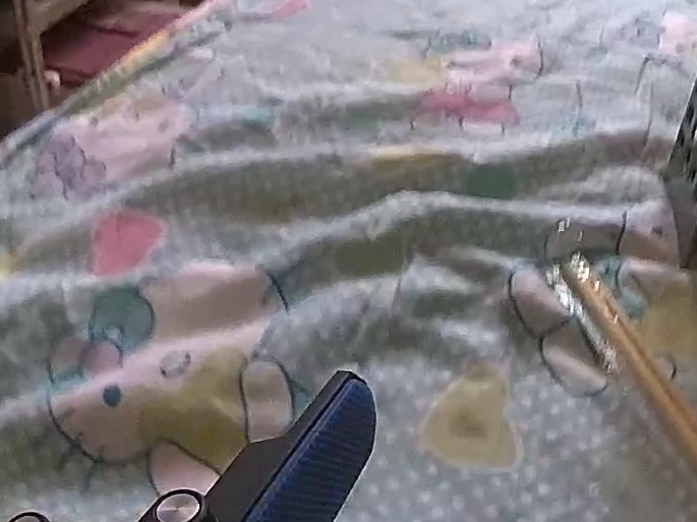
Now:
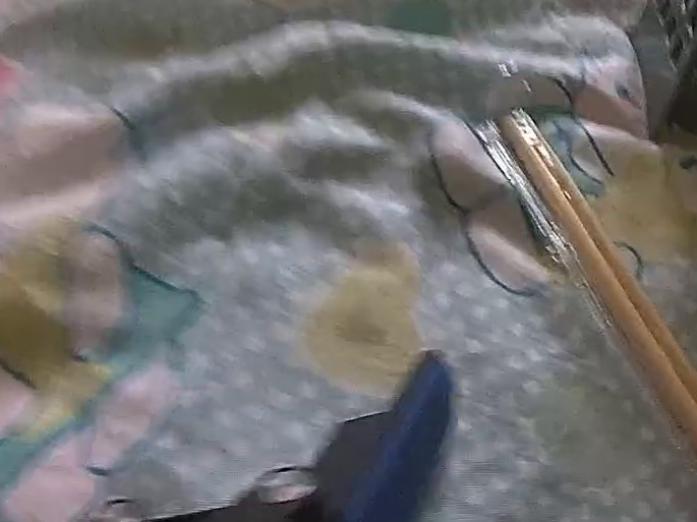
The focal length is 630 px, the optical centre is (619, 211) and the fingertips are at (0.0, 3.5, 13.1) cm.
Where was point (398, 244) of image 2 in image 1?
[491, 364]
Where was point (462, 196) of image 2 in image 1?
[536, 325]
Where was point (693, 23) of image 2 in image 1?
out of view
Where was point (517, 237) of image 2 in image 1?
[579, 354]
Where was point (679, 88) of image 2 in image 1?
out of view
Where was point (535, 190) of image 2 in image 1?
[591, 316]
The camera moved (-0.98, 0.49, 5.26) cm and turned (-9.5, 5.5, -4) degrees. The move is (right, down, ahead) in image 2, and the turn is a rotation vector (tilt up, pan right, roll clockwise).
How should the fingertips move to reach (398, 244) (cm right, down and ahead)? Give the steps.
Same point in image 1: (491, 364)
Lens distortion: too large to triangulate
Depth ~ 14.0 cm
Right of the camera ~ -5.1 cm
Down from the camera ~ 0.8 cm
Offset = (right, down, depth) - fingertips = (-5.1, 0.8, 14.0) - (0.0, 3.5, 13.1) = (-5.1, -2.7, 0.9) cm
Between the fingers? no
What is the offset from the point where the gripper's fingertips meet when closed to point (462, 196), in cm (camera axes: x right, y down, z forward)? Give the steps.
Same point in image 1: (536, 325)
Lens distortion: too large to triangulate
Depth ~ 15.6 cm
Right of the camera = (x - centre x) * depth / focal length = (462 - 619) * 15.6 / 630 = -3.9 cm
Down from the camera = (y - centre y) * depth / focal length = (196 - 211) * 15.6 / 630 = -0.4 cm
Offset = (right, down, depth) - fingertips = (-3.9, -0.4, 15.6) - (0.0, 3.5, 13.1) = (-3.9, -3.9, 2.5) cm
Between the fingers? no
